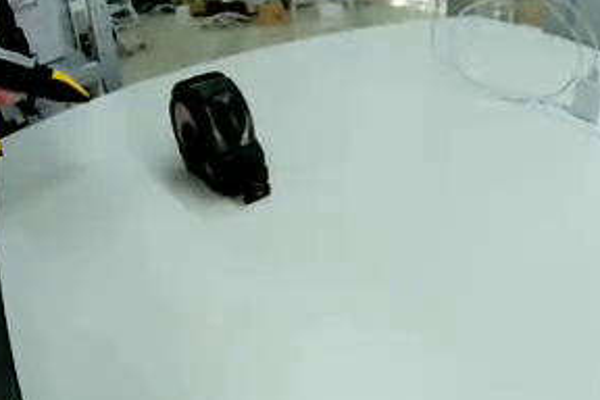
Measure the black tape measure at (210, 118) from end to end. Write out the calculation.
Real span ≈ 10.1 cm
Edges: (197, 75), (235, 195)
Span in pixels = √((235 - 197)² + (195 - 75)²) = 126 px
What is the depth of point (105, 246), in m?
0.306
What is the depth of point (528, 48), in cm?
67.5
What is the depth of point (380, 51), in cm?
66.7
